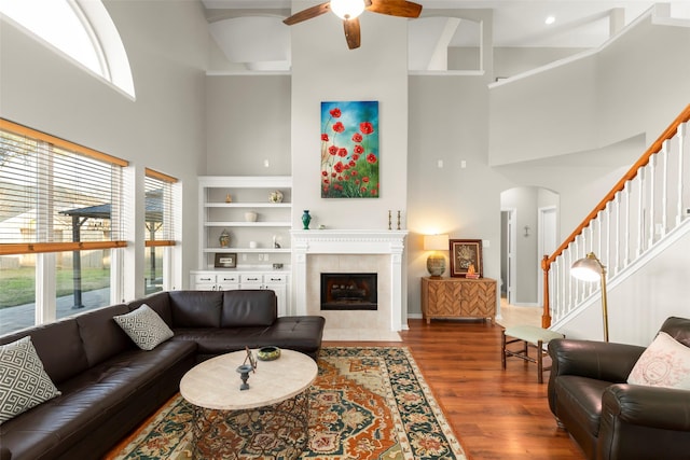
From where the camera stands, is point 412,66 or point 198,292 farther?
point 412,66

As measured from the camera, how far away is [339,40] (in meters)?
5.01

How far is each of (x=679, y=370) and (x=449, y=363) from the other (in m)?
2.05

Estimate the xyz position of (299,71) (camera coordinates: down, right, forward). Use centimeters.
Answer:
(-237, -69, 504)

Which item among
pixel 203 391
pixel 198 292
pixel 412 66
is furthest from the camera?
pixel 412 66

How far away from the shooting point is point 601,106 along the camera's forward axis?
4.72 m

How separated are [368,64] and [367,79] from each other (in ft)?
0.74

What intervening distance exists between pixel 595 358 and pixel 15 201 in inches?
170

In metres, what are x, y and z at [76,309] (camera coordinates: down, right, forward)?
(0.74, -2.50, 3.13)

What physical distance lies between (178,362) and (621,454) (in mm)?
3087

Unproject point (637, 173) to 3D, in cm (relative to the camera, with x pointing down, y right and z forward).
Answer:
(-51, 265, 304)

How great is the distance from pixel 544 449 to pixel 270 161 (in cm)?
506

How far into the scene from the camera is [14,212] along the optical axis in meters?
2.51

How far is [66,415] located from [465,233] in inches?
211

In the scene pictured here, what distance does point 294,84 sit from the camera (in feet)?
16.5

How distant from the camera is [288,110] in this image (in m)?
5.70

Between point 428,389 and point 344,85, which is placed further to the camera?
point 344,85

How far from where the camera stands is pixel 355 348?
4.14 metres

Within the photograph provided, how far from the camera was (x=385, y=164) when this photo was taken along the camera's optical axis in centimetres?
505

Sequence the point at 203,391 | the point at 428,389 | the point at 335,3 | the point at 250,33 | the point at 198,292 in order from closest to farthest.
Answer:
the point at 203,391 → the point at 335,3 → the point at 428,389 → the point at 198,292 → the point at 250,33

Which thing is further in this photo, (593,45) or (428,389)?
(593,45)

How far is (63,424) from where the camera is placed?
5.83ft

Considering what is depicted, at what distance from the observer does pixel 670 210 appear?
3.82m
